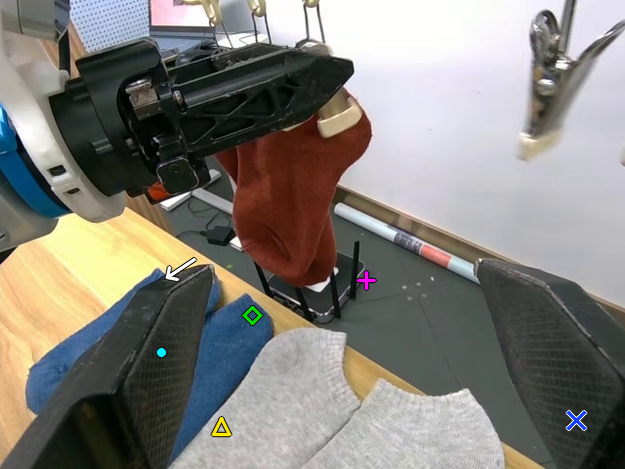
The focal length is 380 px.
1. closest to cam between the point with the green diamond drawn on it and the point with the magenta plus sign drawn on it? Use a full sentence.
Comparing the point with the green diamond drawn on it with the point with the magenta plus sign drawn on it, the nearer to the camera is the point with the green diamond drawn on it.
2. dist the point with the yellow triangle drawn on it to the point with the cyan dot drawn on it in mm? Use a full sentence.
In the real scene, the point with the yellow triangle drawn on it and the point with the cyan dot drawn on it are separated by 250 mm, point to point.
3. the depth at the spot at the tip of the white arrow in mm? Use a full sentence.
The distance between the camera and the spot at the tip of the white arrow comes out to 89 mm.
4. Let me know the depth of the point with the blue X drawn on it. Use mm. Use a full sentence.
From where the picture was taken, the point with the blue X drawn on it is about 66 mm away.
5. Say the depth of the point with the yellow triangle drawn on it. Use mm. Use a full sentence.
The point with the yellow triangle drawn on it is at a depth of 285 mm.
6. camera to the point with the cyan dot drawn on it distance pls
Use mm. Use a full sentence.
The depth of the point with the cyan dot drawn on it is 70 mm.
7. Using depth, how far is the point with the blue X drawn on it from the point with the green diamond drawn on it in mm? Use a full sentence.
The straight-line distance between the point with the blue X drawn on it and the point with the green diamond drawn on it is 309 mm.
